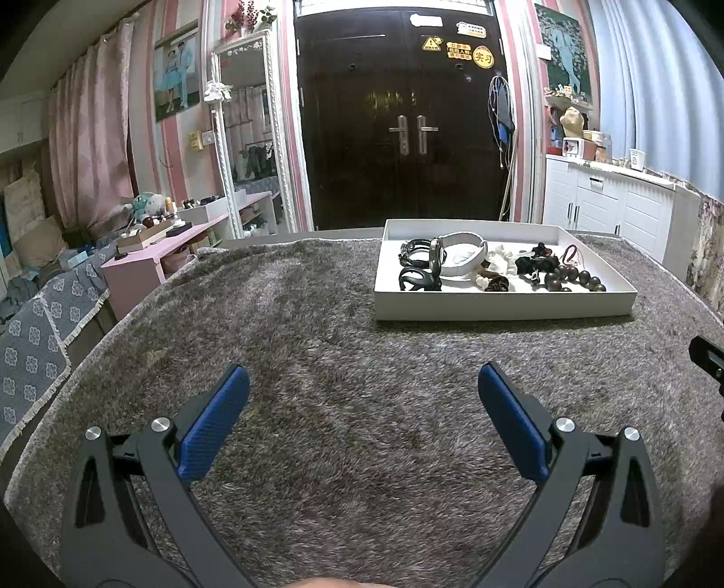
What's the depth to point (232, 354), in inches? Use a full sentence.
From the viewpoint of this photo, point (232, 354) is 9.5 in away.
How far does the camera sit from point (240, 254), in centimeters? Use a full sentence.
Point (240, 254) lies at roughly 45.6 cm from the camera.
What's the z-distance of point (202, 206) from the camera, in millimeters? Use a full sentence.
Along the camera's viewing axis, point (202, 206) is 1311 mm out.
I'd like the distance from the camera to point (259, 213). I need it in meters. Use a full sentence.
From where the picture was taken, point (259, 213) is about 2.190 m away.
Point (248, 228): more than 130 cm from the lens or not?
Yes.
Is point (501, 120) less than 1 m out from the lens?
No.
